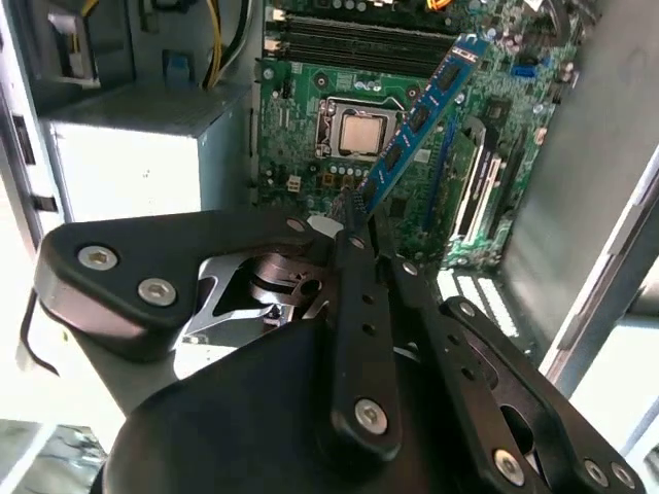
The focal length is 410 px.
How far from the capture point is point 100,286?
70 mm

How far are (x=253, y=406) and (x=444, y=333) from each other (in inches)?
1.98

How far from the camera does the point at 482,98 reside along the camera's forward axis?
1.086ft

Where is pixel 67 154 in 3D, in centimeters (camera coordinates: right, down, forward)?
(-14.2, -4.8, 22.0)

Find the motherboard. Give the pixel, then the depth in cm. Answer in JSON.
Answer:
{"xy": [310, 114], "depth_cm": 34.4}

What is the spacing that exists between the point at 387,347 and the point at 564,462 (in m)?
0.042

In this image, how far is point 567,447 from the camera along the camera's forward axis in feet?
0.272

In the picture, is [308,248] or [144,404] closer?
[144,404]

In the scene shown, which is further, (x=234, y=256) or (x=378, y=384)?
(x=234, y=256)

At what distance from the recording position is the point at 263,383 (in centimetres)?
7.2

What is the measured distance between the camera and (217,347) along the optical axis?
0.898ft

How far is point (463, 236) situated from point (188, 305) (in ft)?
0.909

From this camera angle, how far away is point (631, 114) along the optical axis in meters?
0.251

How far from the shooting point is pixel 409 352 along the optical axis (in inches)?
3.82

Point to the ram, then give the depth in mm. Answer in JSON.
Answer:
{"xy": [422, 108], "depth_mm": 156}

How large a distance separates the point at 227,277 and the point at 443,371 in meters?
0.054

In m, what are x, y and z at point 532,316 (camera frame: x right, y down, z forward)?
(0.173, 0.061, 0.343)

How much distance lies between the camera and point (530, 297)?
1.148 ft
